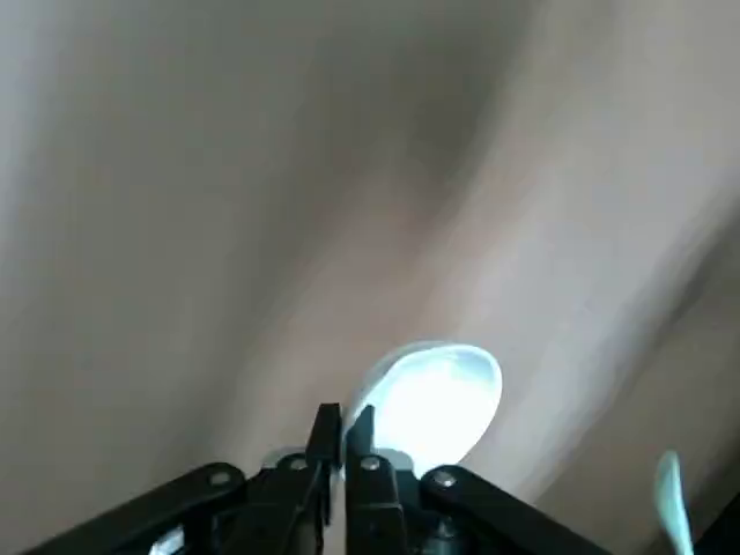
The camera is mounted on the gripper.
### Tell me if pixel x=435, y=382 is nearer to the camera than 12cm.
nope

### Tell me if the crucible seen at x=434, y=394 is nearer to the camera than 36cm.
yep

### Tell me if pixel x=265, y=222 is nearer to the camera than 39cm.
yep

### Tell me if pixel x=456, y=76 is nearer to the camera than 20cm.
nope

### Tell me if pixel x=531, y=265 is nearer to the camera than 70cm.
yep

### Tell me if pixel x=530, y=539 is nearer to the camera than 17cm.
yep

